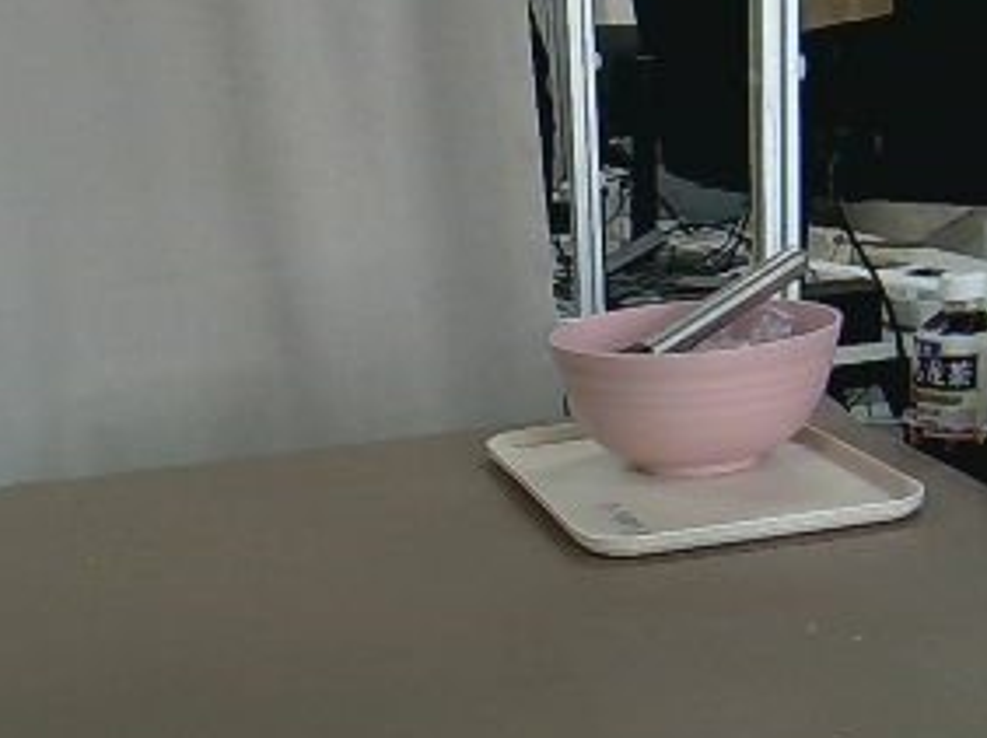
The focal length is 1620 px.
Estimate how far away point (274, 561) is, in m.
1.056
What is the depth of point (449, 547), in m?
1.038
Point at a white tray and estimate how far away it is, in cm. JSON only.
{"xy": [813, 480], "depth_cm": 107.0}
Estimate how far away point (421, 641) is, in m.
0.886
